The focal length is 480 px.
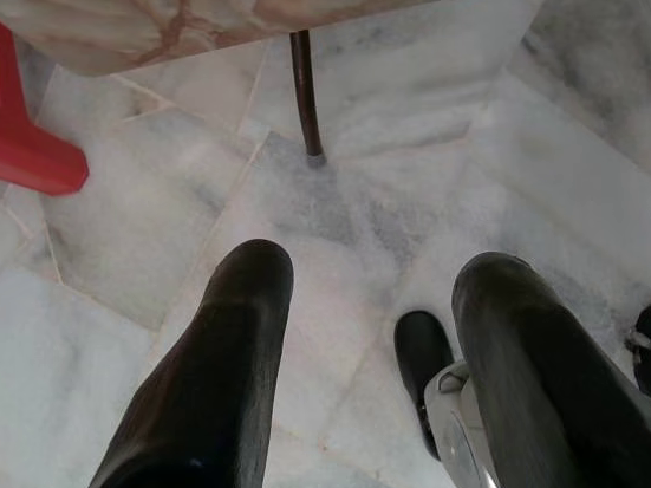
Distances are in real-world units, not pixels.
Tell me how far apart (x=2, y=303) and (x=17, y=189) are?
17.0 centimetres

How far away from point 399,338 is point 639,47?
1.653ft

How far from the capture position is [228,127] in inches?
27.31

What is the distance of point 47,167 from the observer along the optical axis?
2.137 ft

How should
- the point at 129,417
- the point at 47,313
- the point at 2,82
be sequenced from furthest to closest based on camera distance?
the point at 47,313, the point at 2,82, the point at 129,417

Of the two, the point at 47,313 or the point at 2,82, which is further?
the point at 47,313

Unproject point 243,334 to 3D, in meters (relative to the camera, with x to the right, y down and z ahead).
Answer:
(-0.012, 0.013, 0.069)

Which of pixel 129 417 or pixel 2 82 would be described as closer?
pixel 129 417

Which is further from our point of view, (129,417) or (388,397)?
(388,397)

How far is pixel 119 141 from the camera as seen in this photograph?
717 mm

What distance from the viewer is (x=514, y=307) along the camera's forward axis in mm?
79

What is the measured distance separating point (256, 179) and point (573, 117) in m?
0.438

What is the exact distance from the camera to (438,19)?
67.1cm

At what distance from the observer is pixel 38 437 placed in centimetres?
69.2

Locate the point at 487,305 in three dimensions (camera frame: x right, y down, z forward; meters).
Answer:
(0.030, 0.011, 0.088)

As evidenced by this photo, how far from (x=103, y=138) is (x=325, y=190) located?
342mm

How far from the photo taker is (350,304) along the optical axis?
2.131 ft

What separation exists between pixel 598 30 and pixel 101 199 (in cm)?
73.5

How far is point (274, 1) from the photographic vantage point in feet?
1.267

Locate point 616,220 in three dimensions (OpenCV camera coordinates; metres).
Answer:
(0.382, -0.031, 0.620)

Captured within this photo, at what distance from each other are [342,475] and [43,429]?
43.4cm

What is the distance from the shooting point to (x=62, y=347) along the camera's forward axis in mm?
699

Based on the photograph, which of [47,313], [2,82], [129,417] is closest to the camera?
[129,417]
